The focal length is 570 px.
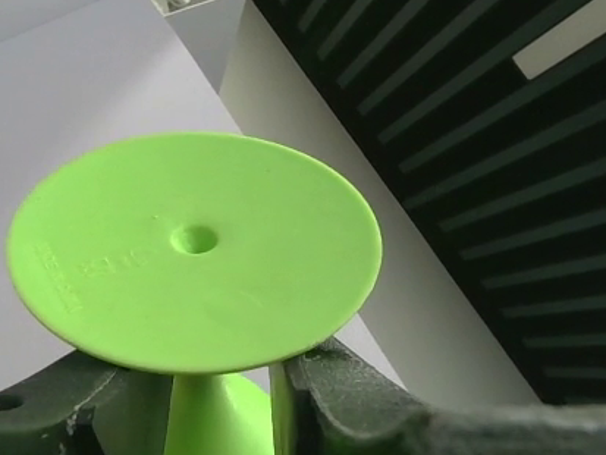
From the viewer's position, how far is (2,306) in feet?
2.252

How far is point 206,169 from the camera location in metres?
0.126

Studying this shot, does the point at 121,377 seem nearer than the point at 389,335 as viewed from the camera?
Yes

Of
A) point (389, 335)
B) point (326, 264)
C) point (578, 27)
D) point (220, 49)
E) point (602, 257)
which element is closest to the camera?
point (326, 264)

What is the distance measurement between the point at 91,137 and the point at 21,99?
10.9cm

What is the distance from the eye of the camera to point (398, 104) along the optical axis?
2243mm

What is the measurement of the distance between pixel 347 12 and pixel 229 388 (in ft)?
7.163

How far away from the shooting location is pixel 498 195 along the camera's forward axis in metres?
2.161

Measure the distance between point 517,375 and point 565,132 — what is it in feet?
3.838

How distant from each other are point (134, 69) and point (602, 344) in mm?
2046

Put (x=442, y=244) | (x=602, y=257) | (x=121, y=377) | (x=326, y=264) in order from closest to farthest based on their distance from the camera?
(x=121, y=377), (x=326, y=264), (x=602, y=257), (x=442, y=244)

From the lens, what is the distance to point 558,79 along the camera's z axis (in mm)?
1723

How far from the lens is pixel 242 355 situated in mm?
93

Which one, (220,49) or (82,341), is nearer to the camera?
(82,341)

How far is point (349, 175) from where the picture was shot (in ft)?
7.907

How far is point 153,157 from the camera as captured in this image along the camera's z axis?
5.02 inches

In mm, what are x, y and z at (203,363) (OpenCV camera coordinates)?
(-16, 22, 92)

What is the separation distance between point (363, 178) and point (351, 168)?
67 millimetres

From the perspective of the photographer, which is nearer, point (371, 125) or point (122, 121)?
point (122, 121)

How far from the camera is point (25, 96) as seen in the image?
0.754m

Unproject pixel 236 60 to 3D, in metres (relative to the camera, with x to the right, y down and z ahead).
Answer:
(-0.278, -0.696, 2.337)

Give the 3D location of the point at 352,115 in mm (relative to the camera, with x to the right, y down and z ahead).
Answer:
(208, -479, 2433)

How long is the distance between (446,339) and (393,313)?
0.265 meters
